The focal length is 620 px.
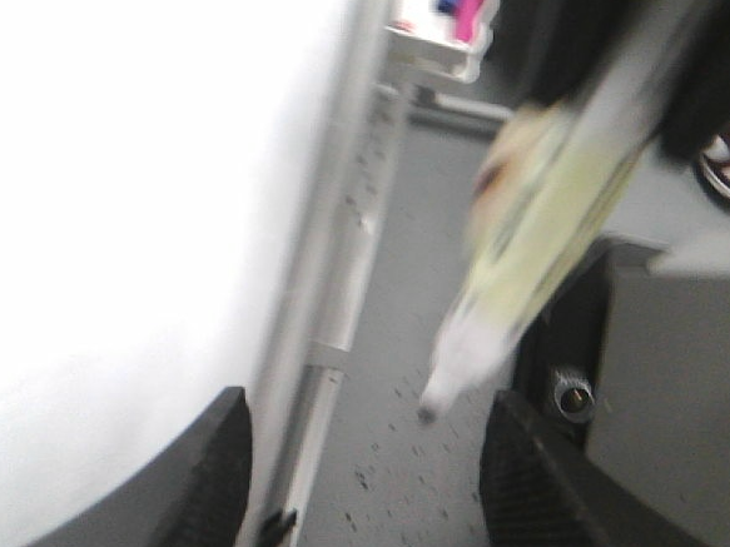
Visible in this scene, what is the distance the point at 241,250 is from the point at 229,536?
125 mm

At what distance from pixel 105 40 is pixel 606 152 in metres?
0.142

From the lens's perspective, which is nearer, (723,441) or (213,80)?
(213,80)

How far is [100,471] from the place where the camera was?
190 mm

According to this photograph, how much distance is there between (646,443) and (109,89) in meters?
0.738

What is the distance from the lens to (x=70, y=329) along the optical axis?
0.178 meters

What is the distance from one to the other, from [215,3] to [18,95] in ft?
0.219

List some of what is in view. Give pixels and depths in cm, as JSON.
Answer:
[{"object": "blurred marker", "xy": [531, 233], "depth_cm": 10.7}]

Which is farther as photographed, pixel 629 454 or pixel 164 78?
pixel 629 454

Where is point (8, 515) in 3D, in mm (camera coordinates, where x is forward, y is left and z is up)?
(176, 99, -67)

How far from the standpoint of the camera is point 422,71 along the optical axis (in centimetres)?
44.1

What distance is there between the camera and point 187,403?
206mm

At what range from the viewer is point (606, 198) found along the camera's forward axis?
0.336 ft

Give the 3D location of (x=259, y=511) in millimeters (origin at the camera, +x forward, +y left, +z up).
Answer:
(233, 39, -88)

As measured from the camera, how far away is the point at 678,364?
0.702 meters

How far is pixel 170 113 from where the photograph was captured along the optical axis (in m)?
0.189

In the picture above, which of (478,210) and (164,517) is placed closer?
(164,517)

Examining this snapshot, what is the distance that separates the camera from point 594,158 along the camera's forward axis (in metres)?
0.098
